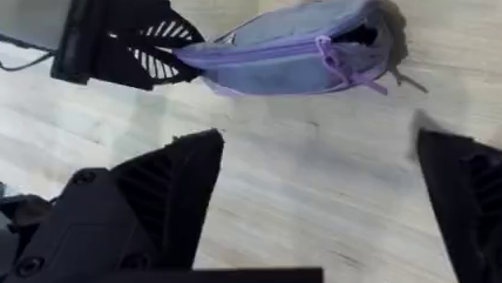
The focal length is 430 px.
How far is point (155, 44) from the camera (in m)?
0.405
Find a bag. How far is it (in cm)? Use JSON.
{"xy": [310, 49], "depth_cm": 33.4}
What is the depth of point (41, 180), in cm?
68.8
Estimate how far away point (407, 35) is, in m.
0.393
